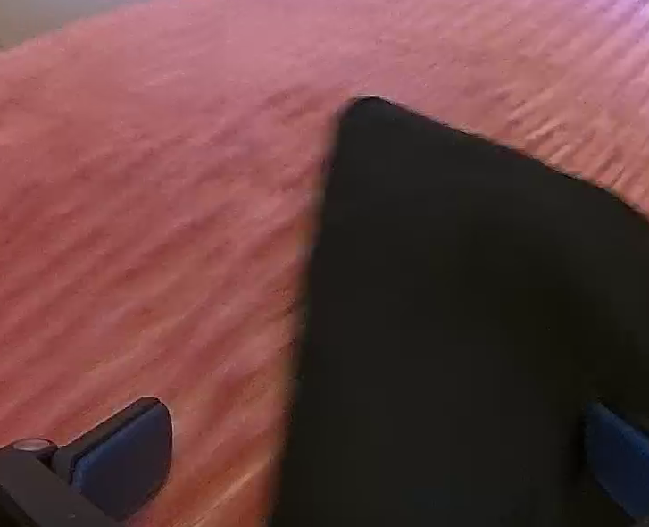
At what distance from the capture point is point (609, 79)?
300 millimetres

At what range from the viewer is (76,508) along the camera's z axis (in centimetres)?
8.1

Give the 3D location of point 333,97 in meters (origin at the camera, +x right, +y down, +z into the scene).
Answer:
(0.003, -0.069, 0.273)

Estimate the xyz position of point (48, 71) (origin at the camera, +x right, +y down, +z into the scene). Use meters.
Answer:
(-0.135, -0.091, 0.295)

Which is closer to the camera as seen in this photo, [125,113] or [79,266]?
[79,266]

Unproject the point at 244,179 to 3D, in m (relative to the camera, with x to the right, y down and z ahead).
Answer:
(-0.029, -0.030, 0.237)

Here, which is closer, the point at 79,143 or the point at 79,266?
the point at 79,266

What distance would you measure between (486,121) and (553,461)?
163mm

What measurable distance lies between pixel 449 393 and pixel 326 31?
0.220 metres

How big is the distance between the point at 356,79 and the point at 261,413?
0.166 m

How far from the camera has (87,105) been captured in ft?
0.894

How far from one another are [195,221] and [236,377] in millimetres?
64

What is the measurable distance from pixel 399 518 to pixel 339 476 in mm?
17

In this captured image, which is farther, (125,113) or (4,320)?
(125,113)

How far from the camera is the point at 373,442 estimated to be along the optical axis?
0.490 feet

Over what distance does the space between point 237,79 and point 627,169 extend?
0.559ft

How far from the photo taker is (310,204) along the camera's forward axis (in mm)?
226

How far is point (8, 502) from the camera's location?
3.28 inches

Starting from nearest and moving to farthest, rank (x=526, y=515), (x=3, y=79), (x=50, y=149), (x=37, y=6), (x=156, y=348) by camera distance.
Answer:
(x=526, y=515), (x=156, y=348), (x=50, y=149), (x=3, y=79), (x=37, y=6)

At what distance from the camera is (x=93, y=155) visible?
24.8 cm

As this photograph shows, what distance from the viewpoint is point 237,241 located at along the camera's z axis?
0.711ft

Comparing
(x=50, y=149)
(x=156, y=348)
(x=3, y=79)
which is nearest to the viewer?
(x=156, y=348)

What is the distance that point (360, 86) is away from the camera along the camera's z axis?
282 millimetres
